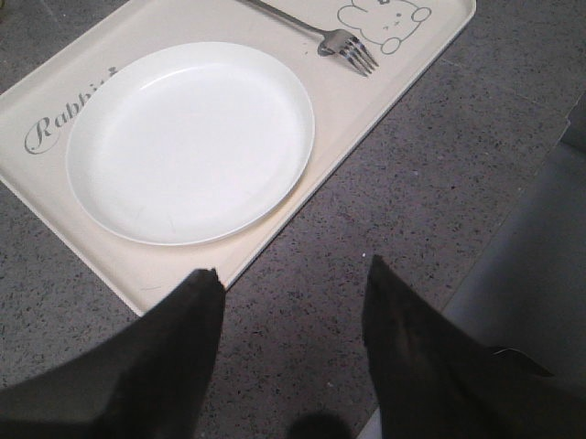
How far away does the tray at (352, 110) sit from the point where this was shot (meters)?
0.355 m from the camera.
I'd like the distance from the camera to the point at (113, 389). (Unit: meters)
Close to 0.066 m.
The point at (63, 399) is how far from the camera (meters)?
Its depth is about 0.063 m.
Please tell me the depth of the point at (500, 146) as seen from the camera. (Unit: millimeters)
I'd say 328 mm.
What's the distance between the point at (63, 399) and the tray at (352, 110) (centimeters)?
About 31.7 cm, straight-line.
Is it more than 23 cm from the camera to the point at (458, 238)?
Yep
